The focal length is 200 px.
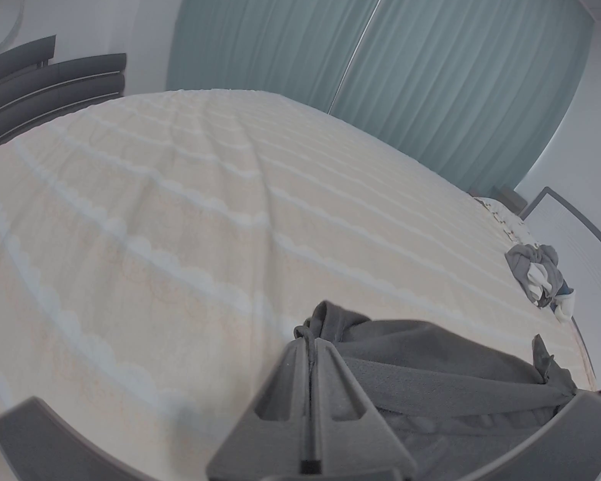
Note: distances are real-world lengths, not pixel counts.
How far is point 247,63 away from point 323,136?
1.37 metres

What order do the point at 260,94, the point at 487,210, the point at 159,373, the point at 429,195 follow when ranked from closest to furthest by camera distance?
1. the point at 159,373
2. the point at 429,195
3. the point at 260,94
4. the point at 487,210

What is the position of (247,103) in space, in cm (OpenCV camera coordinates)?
(-18.2, -46.3, 58.1)

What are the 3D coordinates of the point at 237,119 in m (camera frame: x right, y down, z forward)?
(-0.148, -0.282, 0.410)

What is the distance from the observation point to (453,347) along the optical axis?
5.70 inches

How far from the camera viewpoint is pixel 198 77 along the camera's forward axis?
4.541ft

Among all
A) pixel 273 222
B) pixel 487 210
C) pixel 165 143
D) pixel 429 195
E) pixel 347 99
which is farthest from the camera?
pixel 347 99

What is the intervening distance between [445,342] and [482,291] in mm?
216

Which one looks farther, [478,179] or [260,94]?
[478,179]

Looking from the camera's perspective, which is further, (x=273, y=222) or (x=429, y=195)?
(x=429, y=195)

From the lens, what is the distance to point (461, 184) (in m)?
1.33

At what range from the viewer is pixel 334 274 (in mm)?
181

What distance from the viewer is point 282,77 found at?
1.24 metres

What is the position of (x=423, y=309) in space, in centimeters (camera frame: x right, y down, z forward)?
(13.2, 7.4, 18.4)

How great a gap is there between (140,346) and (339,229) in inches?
8.48

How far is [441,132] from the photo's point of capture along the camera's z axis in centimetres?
116.1

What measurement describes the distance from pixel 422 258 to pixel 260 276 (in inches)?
9.10

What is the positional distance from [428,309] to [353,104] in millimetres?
1512

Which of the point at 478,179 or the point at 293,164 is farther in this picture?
the point at 478,179

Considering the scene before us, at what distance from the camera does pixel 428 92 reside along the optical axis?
102.2cm

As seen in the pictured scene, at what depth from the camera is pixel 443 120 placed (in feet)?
3.62

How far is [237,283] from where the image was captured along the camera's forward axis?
0.14 metres

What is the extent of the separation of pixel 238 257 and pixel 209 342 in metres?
0.07
